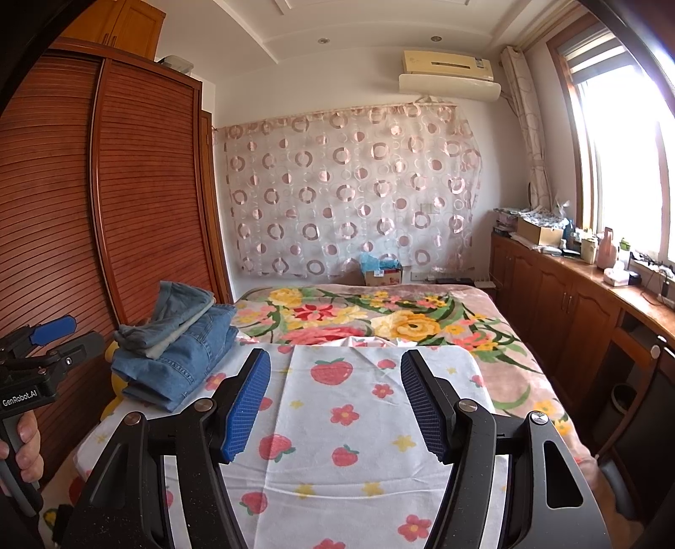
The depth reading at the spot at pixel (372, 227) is 202 cm.
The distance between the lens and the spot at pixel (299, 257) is 219 cm.
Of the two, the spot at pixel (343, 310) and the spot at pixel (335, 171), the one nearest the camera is the spot at pixel (343, 310).
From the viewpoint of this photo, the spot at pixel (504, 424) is 7 cm away.
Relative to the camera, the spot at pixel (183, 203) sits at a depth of 110 cm.
